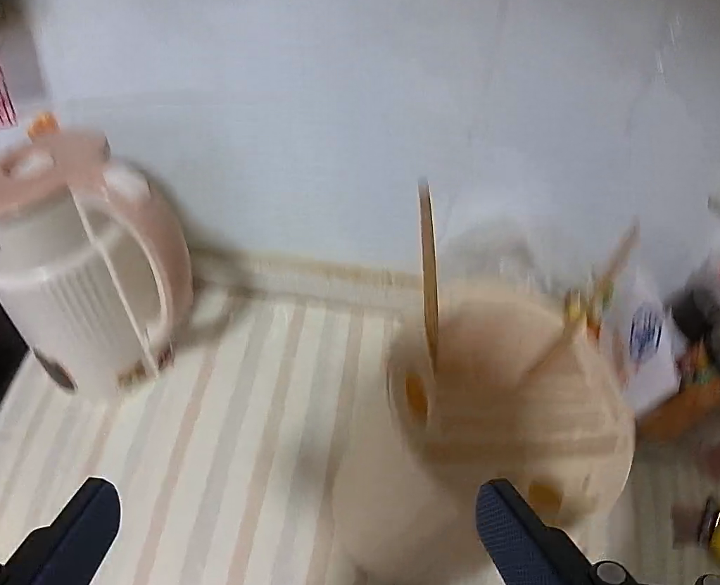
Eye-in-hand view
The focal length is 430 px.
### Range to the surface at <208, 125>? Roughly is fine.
35 cm

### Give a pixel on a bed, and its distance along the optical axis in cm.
No bed in view, so I can't say.

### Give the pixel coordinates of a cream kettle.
<80, 285>

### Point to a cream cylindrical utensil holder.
<474, 432>

